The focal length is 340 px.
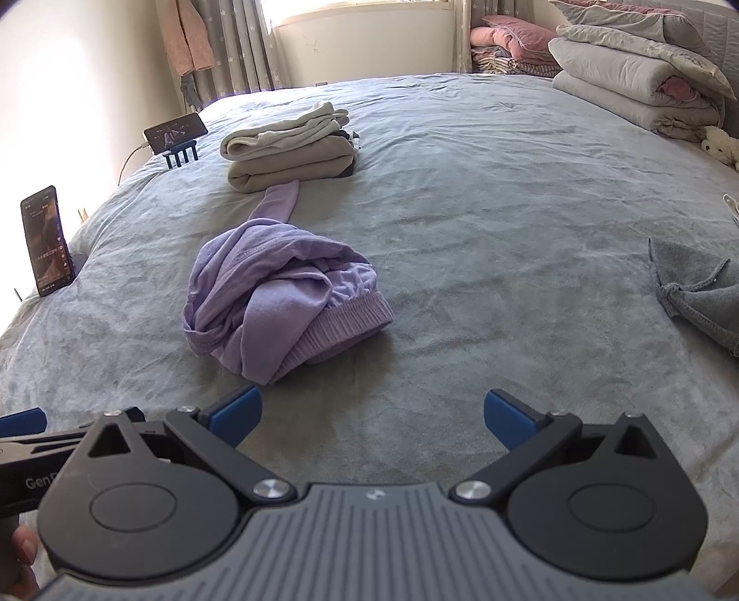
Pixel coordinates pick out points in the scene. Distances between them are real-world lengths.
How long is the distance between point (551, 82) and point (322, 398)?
1.707m

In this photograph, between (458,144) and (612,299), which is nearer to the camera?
(612,299)

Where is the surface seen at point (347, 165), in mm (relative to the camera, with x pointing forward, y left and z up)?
(469, 36, 204)

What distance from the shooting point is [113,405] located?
8.77 inches

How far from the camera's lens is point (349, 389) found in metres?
0.221

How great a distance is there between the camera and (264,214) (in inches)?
15.49

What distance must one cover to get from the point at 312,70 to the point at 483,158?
2.236m

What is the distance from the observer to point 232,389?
234 millimetres

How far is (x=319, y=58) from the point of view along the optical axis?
1991 millimetres

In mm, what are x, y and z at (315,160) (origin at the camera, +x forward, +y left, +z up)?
(462, 82, 212)

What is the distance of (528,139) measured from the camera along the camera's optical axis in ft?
1.814

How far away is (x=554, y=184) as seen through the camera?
0.411 meters

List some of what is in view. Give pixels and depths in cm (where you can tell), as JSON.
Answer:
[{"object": "upright phone", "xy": [46, 241]}, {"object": "crumpled purple garment", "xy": [277, 296], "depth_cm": 22.1}, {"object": "blue stand", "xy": [179, 147], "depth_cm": 66.6}, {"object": "grey garment", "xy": [698, 291]}]

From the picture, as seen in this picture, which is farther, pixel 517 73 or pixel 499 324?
pixel 517 73

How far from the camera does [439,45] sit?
6.438 ft

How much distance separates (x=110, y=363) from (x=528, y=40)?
7.441 feet

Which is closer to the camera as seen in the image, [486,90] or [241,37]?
[486,90]

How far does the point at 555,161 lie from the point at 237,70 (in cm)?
232.0
